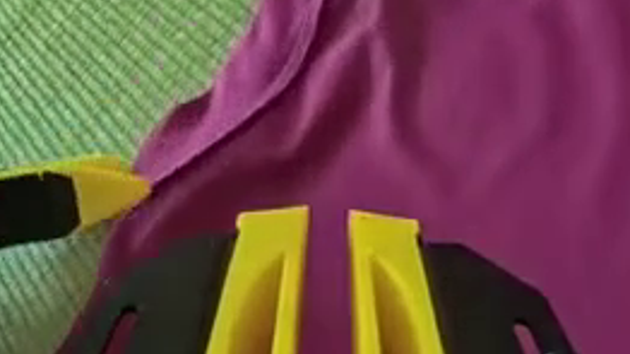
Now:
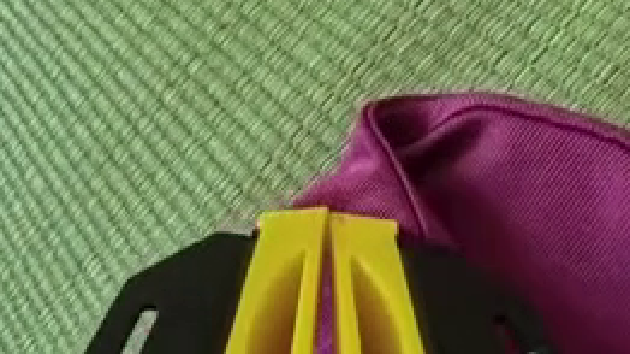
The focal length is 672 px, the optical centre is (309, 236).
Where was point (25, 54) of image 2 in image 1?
out of view
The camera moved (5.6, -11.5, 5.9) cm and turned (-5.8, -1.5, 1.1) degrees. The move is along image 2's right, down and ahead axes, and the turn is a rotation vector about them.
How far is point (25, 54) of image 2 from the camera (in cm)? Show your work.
In image 1: out of view, so can't triangulate
Depth by eye: about 26.2 cm
